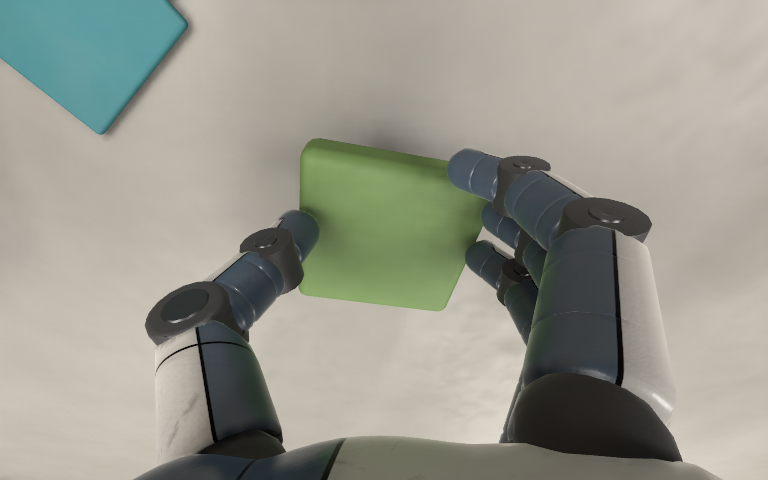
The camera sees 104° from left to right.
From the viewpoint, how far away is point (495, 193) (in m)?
0.104

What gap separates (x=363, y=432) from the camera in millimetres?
426

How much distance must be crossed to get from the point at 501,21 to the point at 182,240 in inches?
9.72

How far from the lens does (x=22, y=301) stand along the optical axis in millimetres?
267

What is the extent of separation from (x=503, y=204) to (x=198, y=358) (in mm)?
98

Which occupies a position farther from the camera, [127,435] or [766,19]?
[127,435]

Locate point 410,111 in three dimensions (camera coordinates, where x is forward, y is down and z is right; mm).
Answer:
(169, -73, 15)

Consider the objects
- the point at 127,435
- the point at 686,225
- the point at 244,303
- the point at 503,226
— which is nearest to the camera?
the point at 244,303

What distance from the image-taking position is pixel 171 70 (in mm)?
158

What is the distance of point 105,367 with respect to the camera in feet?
1.083

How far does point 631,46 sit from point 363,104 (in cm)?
13.8

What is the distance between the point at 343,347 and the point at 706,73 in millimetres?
323

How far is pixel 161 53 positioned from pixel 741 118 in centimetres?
31.6

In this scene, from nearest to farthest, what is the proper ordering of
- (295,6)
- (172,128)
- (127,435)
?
(295,6) → (172,128) → (127,435)

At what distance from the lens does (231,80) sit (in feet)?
0.528

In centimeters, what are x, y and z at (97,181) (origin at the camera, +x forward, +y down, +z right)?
(19.7, -3.8, -18.8)

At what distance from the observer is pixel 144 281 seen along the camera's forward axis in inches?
9.88

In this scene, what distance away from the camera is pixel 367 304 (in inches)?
10.46

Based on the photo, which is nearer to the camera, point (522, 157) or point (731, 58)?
point (522, 157)

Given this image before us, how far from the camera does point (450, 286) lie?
0.168m

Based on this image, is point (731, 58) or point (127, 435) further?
point (127, 435)

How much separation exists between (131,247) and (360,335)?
202 millimetres

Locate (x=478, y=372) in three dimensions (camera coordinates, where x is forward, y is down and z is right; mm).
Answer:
(330, 146, 104)
